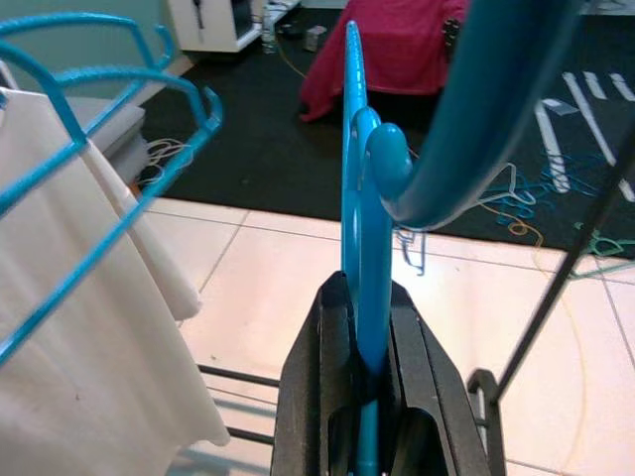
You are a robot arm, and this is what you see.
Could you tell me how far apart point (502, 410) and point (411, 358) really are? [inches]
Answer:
Straight line: 34.2 inches.
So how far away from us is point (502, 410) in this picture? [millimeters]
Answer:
About 795 millimeters.
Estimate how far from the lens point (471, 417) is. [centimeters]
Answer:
It's about 6.7 centimeters away.
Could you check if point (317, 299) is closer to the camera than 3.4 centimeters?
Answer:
No.
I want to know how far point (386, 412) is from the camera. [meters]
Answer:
0.069 meters, roughly.
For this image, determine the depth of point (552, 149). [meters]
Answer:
1.343 meters or so.
